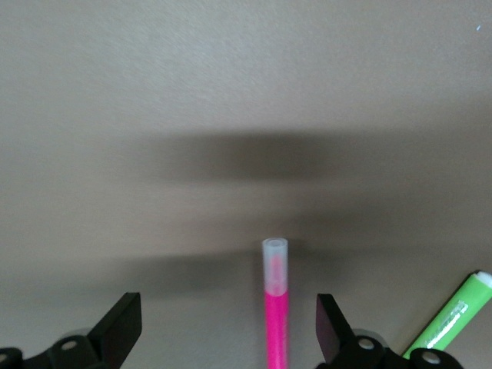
<question>Determine if the green pen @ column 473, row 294 is positioned left of the end effector.
A) No B) Yes</question>
<answer>A</answer>
<question>how far forward along the approach axis is the pink marker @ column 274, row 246 relative to the finger tips
A) 6 centimeters B) 3 centimeters</question>
<answer>B</answer>
<question>How much does the wrist need to advance for the fingertips to be even with the green pen?
A) 3 centimeters B) 2 centimeters</question>
<answer>A</answer>
